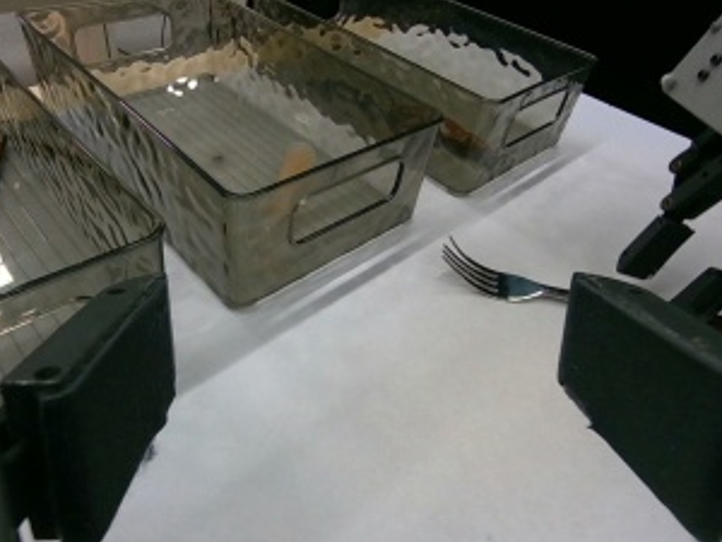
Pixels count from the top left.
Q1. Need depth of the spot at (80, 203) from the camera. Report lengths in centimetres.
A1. 27.5 cm

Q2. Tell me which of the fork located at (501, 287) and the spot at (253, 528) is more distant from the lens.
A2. The fork located at (501, 287)

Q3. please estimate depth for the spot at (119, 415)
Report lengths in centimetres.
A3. 7.3 cm

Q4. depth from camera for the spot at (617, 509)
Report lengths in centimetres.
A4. 23.2 cm

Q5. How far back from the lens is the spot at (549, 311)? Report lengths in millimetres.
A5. 316 mm

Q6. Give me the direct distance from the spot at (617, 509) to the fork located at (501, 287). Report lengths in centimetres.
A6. 13.0 cm

